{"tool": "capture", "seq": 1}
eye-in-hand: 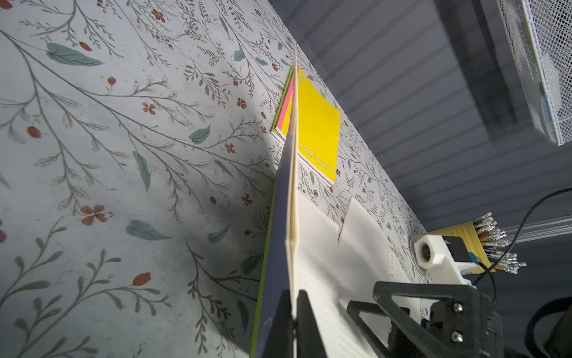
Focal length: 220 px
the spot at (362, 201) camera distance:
19 inches.
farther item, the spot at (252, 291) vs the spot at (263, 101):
The spot at (263, 101).
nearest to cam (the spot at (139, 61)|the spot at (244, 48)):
The spot at (139, 61).
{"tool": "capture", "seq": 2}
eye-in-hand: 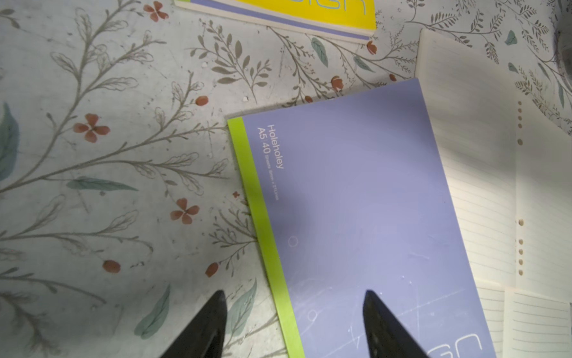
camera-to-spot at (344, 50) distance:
7 inches.
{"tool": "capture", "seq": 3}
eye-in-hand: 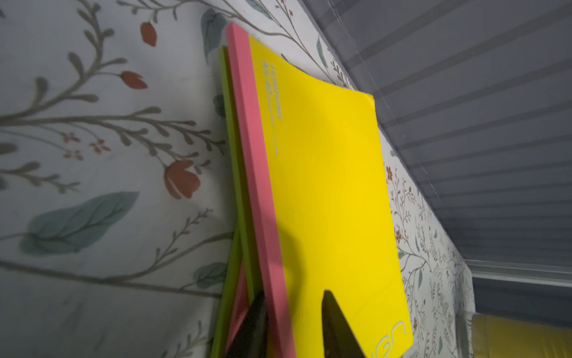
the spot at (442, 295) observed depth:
15 inches.
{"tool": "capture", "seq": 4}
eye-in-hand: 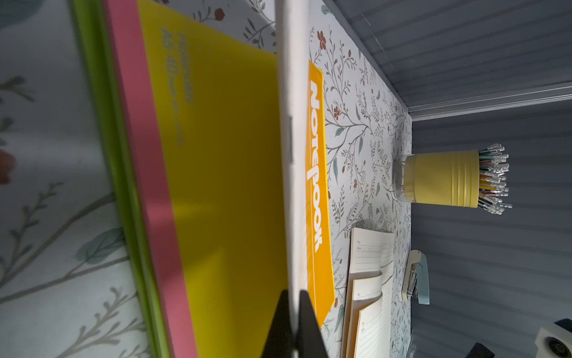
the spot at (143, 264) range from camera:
4 inches.
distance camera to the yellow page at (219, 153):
4 inches.
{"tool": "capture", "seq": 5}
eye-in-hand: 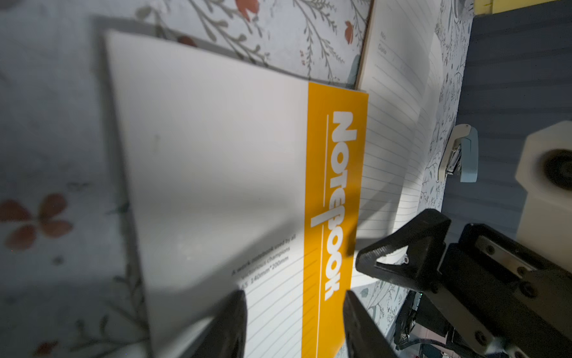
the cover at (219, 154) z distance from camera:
3 inches.
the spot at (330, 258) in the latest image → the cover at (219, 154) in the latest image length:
4 inches.
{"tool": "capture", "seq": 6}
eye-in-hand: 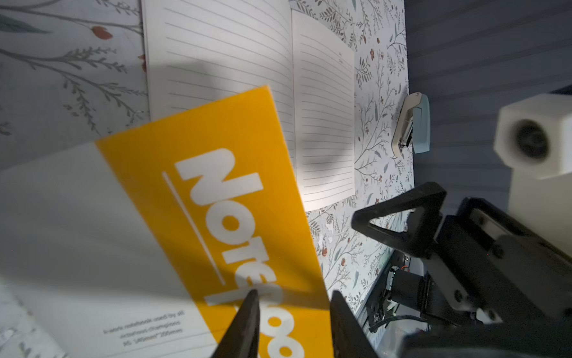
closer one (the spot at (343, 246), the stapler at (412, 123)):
The spot at (343, 246).
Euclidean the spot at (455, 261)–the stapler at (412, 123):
14 inches.
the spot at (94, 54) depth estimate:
5 inches.
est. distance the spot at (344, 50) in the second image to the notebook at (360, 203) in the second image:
5 inches.
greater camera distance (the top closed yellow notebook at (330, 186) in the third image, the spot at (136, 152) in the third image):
The top closed yellow notebook at (330, 186) in the third image.
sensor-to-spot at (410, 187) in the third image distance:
13 inches.
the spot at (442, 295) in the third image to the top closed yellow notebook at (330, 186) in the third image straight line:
15 inches.
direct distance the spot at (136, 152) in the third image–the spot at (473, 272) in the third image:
36 inches.
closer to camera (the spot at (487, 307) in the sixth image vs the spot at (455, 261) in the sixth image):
The spot at (487, 307) in the sixth image.
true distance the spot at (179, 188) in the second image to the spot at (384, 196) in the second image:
6 inches.
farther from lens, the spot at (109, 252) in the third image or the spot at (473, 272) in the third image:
The spot at (473, 272) in the third image.
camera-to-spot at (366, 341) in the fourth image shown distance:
12 inches.
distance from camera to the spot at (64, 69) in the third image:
3 inches.
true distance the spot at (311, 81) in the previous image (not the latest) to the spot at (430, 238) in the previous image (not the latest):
5 inches.
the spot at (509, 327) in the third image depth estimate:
14 inches.
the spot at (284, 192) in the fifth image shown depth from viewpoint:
4 inches.
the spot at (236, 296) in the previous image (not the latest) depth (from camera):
4 inches.
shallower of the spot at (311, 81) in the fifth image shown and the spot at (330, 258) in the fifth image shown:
The spot at (311, 81) in the fifth image shown.
